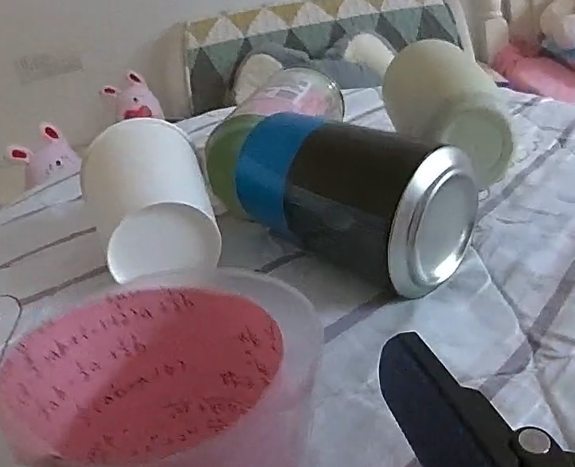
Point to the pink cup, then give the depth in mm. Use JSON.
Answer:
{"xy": [177, 412], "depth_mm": 122}

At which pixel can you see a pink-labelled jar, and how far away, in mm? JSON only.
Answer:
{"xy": [292, 93], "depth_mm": 303}

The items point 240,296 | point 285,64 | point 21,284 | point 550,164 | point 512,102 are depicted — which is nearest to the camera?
point 240,296

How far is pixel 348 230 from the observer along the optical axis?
0.201m

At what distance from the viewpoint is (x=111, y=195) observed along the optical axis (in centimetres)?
22.1

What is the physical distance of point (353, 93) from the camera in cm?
52.4

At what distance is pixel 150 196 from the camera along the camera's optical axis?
211mm

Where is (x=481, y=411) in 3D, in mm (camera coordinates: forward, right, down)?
(86, 39, 34)

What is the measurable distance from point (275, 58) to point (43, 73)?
83.2 cm

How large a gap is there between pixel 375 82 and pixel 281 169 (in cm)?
82.4

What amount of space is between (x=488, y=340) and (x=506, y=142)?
0.137 m

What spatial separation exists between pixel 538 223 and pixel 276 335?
188 millimetres

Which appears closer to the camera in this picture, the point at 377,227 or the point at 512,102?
the point at 377,227

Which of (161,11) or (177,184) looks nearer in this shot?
(177,184)

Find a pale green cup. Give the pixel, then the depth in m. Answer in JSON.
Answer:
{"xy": [451, 113], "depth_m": 0.258}

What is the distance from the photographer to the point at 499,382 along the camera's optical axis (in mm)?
153

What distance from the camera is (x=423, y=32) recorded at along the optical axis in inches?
41.53

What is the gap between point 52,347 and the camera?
0.104 m

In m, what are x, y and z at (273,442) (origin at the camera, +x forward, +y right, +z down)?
(0.089, -0.001, 0.040)

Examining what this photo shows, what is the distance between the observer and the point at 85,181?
0.823ft

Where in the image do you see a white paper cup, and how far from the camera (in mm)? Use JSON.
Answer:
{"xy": [157, 197], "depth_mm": 209}
